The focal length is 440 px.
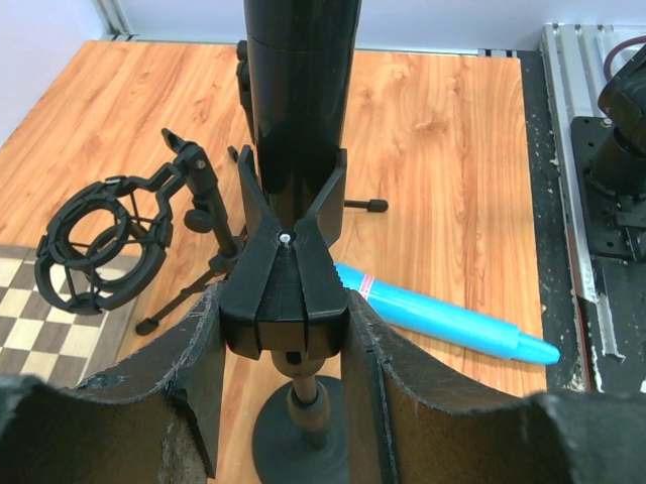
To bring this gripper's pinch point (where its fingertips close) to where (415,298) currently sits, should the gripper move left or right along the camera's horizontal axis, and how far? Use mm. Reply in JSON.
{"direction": "right", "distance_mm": 95}

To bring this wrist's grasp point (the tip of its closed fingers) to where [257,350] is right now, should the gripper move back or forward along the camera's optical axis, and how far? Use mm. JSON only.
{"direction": "back", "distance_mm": 59}

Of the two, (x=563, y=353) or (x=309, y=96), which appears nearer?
(x=309, y=96)

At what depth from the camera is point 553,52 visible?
2.109ft

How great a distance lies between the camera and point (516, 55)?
67.7cm

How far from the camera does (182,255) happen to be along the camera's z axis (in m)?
0.474

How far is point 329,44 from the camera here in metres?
0.143

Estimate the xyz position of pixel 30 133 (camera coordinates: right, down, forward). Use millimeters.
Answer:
(-426, -159, 602)

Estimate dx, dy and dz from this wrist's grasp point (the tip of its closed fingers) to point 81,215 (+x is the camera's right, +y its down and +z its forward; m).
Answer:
(-0.146, -0.036, 0.126)

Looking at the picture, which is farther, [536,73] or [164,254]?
[536,73]

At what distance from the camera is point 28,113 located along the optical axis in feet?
2.062

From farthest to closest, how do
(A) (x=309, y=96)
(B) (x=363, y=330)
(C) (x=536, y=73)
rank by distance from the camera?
(C) (x=536, y=73), (A) (x=309, y=96), (B) (x=363, y=330)

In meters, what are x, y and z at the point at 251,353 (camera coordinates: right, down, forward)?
(-0.015, 0.023, 0.088)

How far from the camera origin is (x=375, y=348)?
3.51 inches

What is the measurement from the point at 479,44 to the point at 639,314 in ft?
1.607

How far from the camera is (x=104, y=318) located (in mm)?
407

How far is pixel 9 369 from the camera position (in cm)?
38.0

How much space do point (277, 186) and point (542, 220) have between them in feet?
1.325

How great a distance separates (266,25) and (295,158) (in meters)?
0.052

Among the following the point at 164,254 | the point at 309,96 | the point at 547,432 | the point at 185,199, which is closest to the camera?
the point at 547,432

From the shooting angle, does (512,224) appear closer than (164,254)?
No

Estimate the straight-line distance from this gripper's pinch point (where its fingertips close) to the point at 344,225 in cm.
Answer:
34.6

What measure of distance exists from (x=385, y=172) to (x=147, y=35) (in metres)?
0.575

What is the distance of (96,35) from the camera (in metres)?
0.757

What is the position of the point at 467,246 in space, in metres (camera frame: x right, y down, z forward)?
(0.150, 0.005, 0.469)

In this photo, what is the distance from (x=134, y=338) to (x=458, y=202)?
14.74 inches
